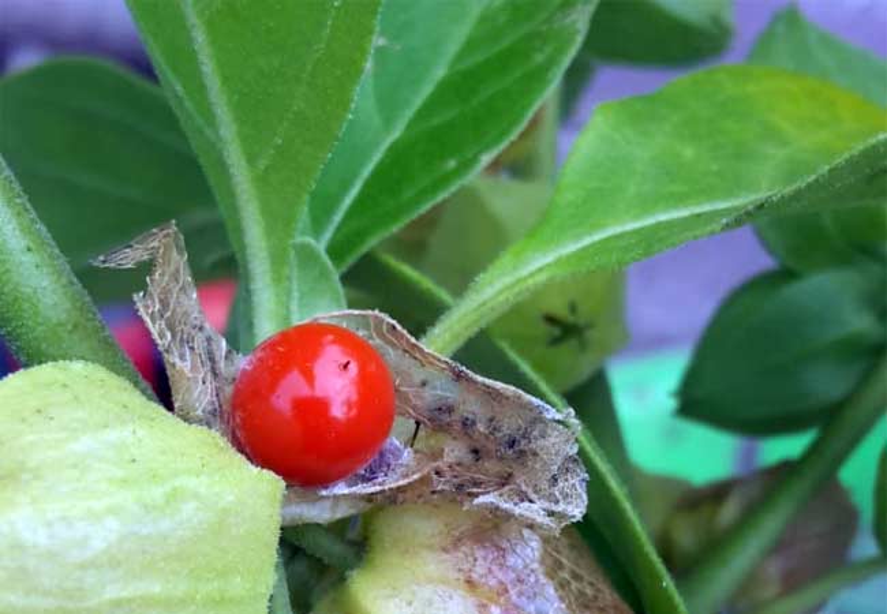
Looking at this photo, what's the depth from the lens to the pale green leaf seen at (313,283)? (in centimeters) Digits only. 9.5
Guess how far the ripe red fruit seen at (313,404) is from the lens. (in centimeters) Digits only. 8.2
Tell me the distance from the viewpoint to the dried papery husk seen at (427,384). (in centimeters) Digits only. 8.7
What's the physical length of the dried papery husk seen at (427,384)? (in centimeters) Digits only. 2.3
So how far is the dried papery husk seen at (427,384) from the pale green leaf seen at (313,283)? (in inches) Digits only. 0.4
